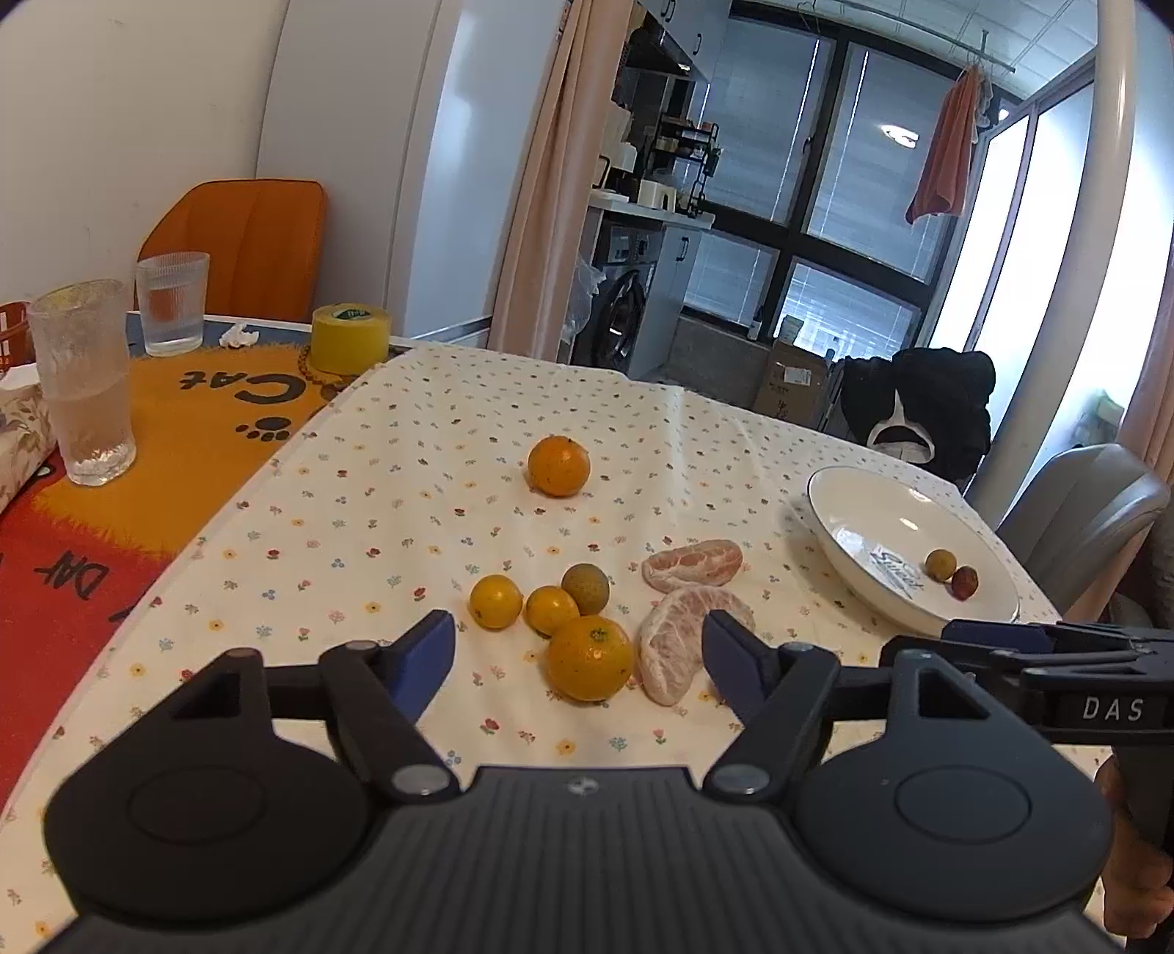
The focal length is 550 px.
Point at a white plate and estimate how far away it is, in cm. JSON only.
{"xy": [878, 531], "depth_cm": 41.9}
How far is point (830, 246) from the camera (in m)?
2.400
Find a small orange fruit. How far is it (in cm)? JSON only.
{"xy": [495, 601], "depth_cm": 25.2}
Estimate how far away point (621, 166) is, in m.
1.910
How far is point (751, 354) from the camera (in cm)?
269.1
